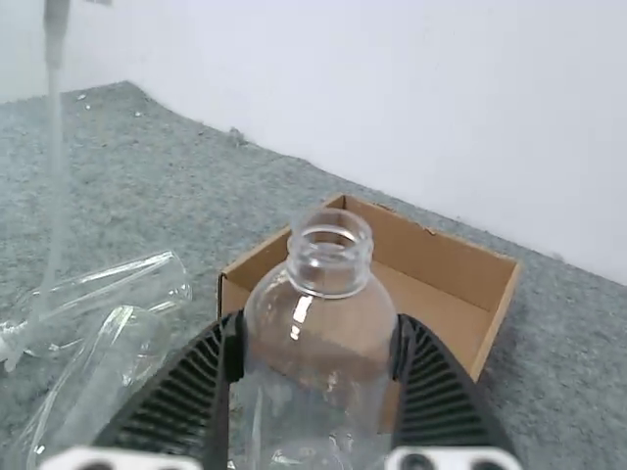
As seen in the photo, which lies farther from the camera: the grey carpet at column 127, row 220 or pixel column 49, row 161?

pixel column 49, row 161

As seen in the photo, which lies farther from the camera: pixel column 111, row 58 or pixel column 22, row 336?

pixel column 111, row 58

As seen in the photo, which lies farther from the camera: pixel column 343, row 15 or pixel column 526, row 423?

pixel column 343, row 15

